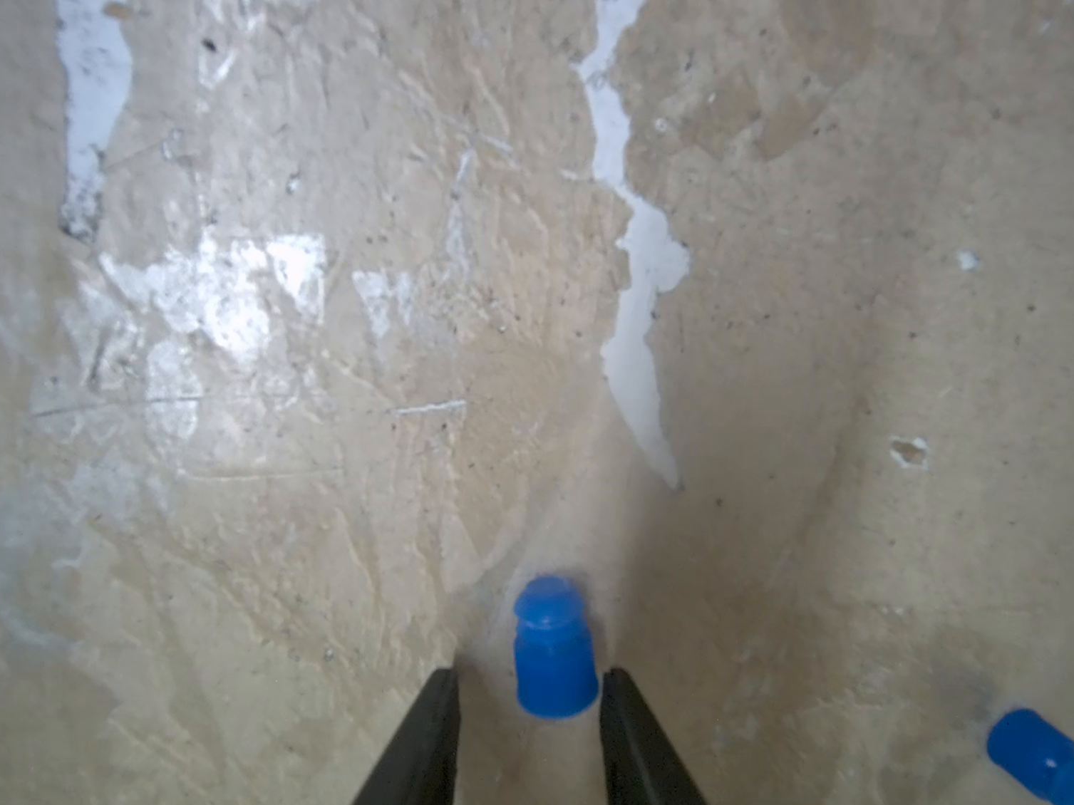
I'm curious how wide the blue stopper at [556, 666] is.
roughly 1.5 cm
